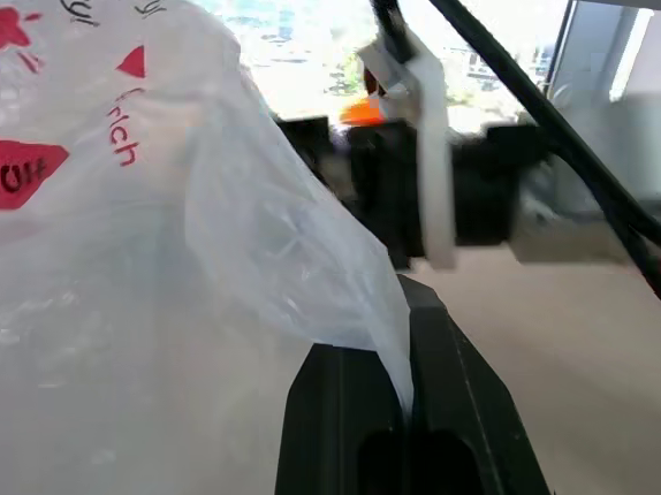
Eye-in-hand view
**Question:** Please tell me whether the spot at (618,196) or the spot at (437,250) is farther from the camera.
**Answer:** spot at (437,250)

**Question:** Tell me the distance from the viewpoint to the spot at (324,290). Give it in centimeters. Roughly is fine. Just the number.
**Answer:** 7

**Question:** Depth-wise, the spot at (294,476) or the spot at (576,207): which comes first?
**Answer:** spot at (294,476)

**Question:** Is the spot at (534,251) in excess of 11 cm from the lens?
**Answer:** Yes

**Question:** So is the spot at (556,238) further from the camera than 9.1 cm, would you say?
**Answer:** Yes

